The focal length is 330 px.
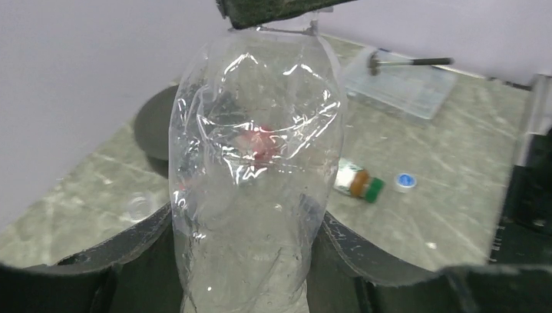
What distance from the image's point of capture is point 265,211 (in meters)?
0.098

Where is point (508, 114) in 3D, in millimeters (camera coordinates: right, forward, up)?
(453, 658, 82)

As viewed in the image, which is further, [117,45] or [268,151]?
[117,45]

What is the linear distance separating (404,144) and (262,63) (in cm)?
57.9

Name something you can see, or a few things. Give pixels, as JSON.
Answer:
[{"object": "plain clear bottle", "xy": [254, 168]}, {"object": "clear tray", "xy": [401, 89]}]

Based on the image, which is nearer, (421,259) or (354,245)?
(354,245)

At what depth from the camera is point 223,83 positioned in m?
0.097

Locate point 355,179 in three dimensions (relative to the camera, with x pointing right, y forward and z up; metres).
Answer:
(0.124, 0.525, -0.036)

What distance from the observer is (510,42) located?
0.702m

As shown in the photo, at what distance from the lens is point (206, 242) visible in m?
0.101

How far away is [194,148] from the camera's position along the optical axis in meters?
0.101

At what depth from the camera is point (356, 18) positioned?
33.08 inches

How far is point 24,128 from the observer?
1.769 ft

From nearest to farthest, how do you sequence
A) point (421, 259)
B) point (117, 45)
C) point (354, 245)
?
point (354, 245), point (421, 259), point (117, 45)

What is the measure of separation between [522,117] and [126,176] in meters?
0.767

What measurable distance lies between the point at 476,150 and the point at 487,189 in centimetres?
8.5

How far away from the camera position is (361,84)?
2.293 feet

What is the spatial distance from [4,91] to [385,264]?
62.5 centimetres
